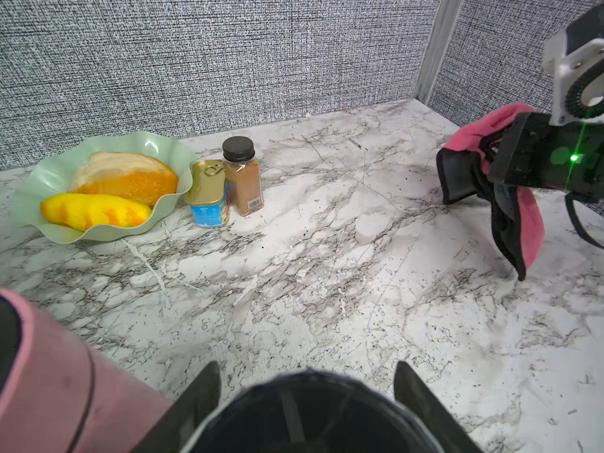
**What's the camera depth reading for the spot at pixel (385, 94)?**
742 mm.

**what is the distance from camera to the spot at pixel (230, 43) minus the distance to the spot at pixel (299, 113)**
-148 mm.

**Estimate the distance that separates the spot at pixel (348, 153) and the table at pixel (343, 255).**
253 mm.

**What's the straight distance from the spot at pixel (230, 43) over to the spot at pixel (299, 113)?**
219 mm.

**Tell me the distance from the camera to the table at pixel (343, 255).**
354 mm.

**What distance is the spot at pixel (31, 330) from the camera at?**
72 mm.

